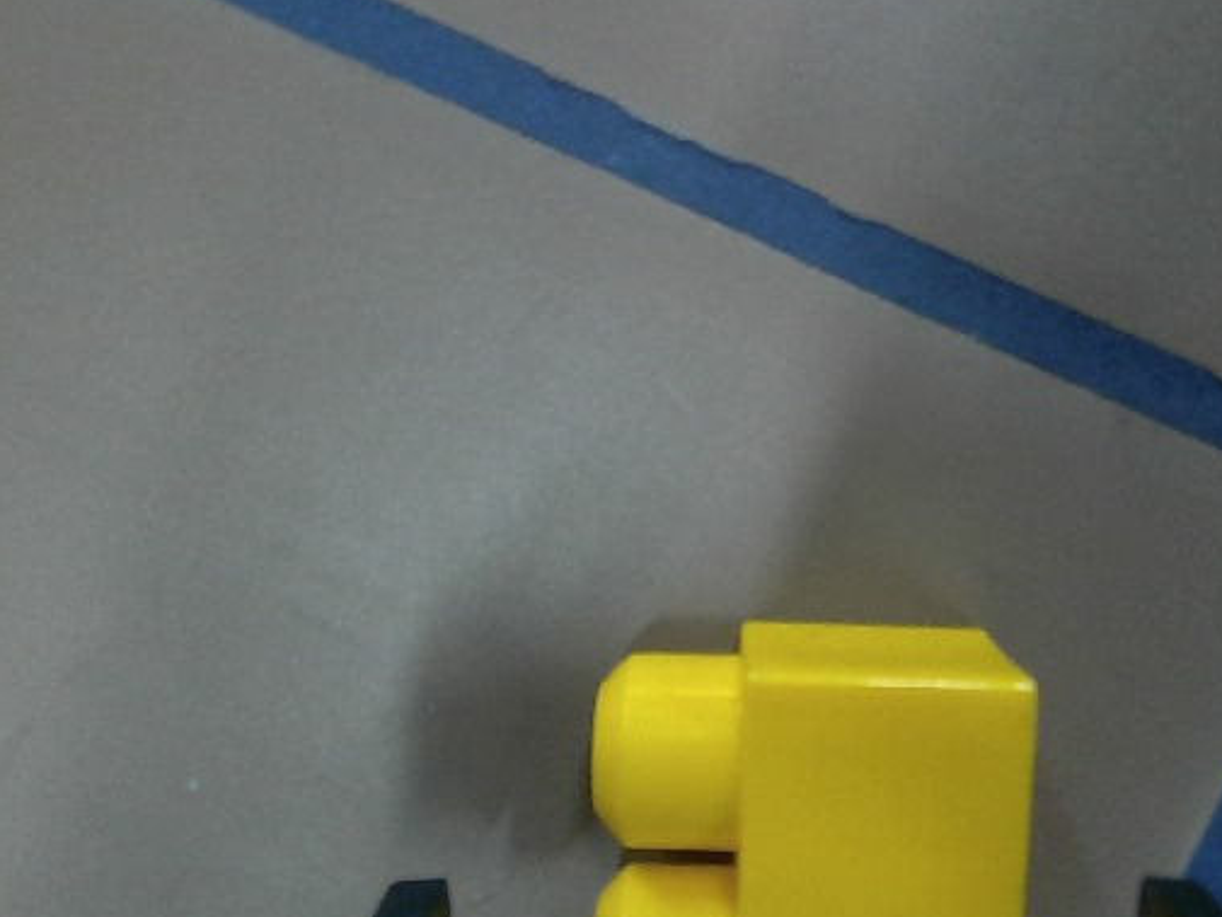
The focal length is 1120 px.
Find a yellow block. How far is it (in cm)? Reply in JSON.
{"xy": [845, 756], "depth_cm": 14.4}
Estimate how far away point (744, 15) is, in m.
0.165
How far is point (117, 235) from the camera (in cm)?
16.8
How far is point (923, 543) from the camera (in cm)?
17.2
